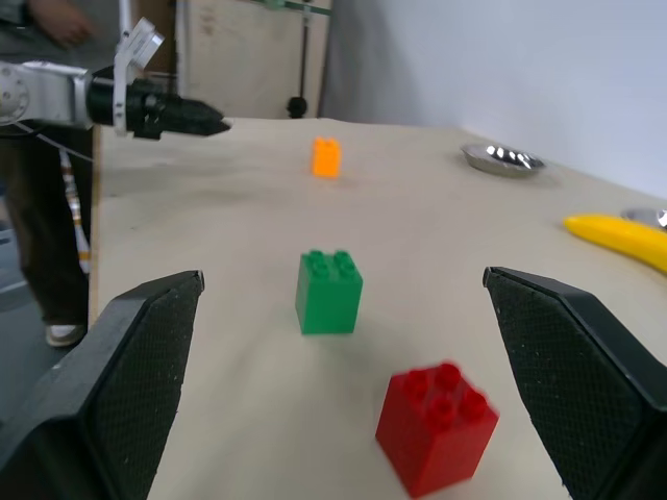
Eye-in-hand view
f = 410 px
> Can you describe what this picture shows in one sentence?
A gripper's two dark jaws reach over a pale table holding a few colourful toy blocks, a yellow object and shiny metal dishes, with another robot arm and a person in the background.
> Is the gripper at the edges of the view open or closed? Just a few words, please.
It is open.
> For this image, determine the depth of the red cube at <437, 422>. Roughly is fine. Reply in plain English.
0.15 meters or so.
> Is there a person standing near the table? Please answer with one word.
Yes
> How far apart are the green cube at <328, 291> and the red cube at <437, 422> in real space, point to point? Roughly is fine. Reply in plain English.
I get 0.10 meters.
